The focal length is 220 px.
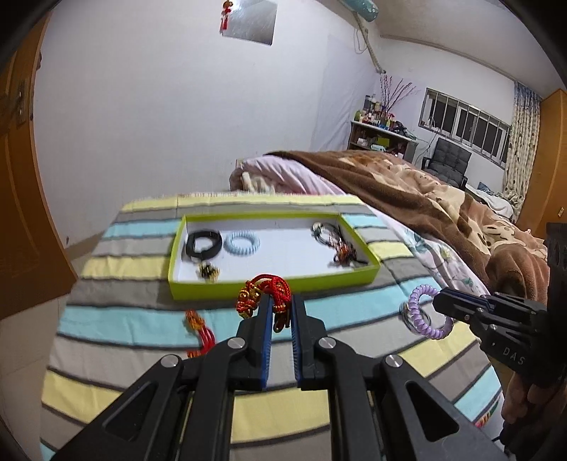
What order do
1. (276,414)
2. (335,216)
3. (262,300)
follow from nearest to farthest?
(262,300) → (276,414) → (335,216)

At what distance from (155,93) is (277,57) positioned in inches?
35.01

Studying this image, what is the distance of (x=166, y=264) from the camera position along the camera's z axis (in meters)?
0.282

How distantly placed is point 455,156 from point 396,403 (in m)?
2.602

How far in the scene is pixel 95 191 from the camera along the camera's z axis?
84.4cm

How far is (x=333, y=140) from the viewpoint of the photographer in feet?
6.798

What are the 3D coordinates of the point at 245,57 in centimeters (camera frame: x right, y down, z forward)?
(-21.3, -118.4, 99.5)

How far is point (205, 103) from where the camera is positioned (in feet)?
3.416

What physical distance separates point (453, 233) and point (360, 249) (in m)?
0.511

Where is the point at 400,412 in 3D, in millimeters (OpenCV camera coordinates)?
(33, 46, 38)

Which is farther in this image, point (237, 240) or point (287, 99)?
point (287, 99)

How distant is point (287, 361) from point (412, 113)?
283.4 cm

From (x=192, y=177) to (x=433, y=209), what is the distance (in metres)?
1.318

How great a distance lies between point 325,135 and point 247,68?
1.107 metres

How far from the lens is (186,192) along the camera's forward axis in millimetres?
1294

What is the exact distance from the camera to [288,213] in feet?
1.240

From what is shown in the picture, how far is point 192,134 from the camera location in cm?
111.4

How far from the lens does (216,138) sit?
48.54 inches

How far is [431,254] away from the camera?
0.465 metres

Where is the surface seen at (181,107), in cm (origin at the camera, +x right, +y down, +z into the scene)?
(-55.0, -76.3, 96.3)

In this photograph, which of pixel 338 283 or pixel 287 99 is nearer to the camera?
pixel 338 283

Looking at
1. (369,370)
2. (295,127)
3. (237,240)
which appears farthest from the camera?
(295,127)

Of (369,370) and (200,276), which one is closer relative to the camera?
(369,370)
